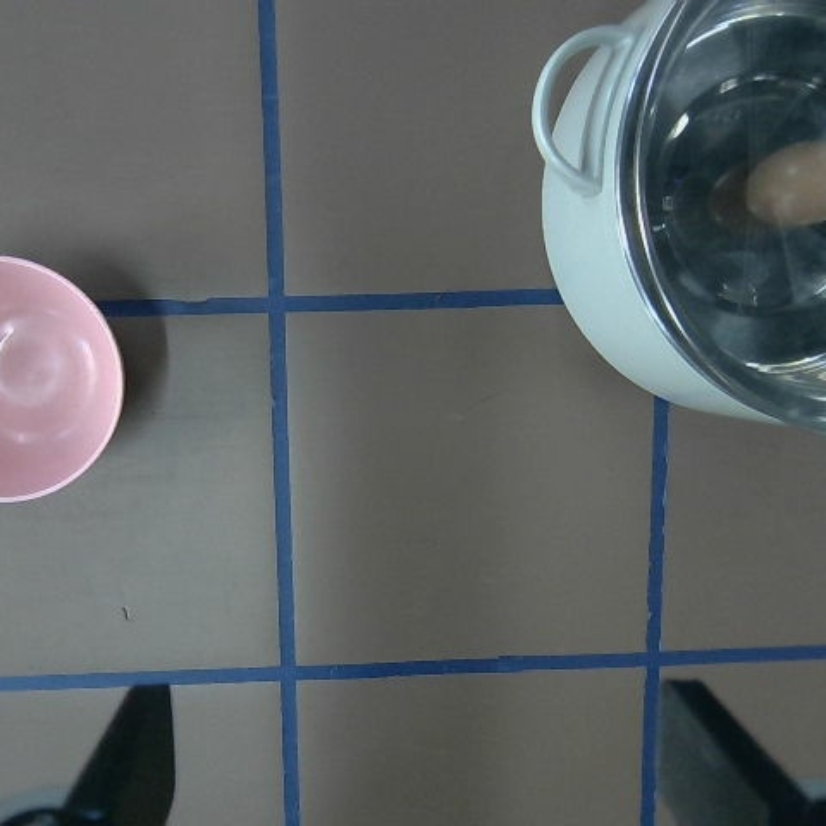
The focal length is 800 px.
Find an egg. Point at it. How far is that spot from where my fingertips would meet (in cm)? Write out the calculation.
Where the fingertips would meet: at (410, 701), depth ≈ 16.0 cm
Egg: at (809, 181), depth ≈ 41.2 cm
Forward = object depth - fingertip depth = 41.2 - 16.0 = 25.2 cm
Right of the fingertips ≈ 22.6 cm
Down from the fingertips ≈ -17.8 cm
Straight-line distance = √(forward² + right² + down²) = √(25.2² + 22.6² + (-17.8)²) = 38.2 cm
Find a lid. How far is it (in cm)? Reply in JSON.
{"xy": [759, 228], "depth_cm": 44.8}
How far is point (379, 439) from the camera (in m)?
0.498
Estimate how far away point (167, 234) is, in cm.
47.8
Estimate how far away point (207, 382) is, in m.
0.490
